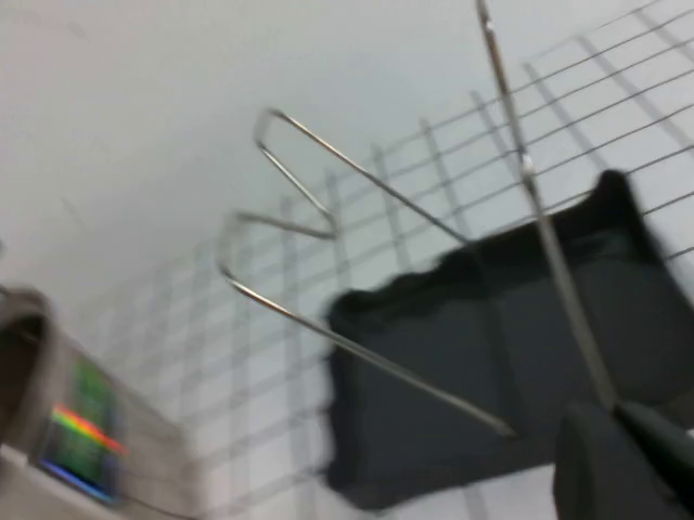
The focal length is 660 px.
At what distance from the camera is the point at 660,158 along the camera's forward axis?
42.2 cm

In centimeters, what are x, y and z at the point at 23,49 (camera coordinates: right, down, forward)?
(-24.7, -17.3, 50.9)

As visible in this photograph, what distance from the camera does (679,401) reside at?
0.28m

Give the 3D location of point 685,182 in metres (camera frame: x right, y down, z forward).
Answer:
(0.203, -0.055, 0.396)

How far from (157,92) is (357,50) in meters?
0.17

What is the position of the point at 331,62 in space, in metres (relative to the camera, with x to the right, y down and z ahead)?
(-0.012, -0.176, 0.548)

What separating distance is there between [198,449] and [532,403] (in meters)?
0.22

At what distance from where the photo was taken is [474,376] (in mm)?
361

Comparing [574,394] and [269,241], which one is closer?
[574,394]

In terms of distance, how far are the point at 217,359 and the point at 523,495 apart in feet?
0.83

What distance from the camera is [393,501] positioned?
0.33 m

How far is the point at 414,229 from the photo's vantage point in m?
0.48

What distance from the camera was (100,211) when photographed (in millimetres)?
605

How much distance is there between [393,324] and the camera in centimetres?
41.9

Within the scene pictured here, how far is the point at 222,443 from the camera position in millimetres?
421

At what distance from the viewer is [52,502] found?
0.33m

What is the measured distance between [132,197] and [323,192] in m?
0.18

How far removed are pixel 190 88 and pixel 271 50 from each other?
0.245ft

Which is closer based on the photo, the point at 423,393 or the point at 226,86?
the point at 423,393

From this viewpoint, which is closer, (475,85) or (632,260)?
(632,260)

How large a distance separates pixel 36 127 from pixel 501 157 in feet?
1.24
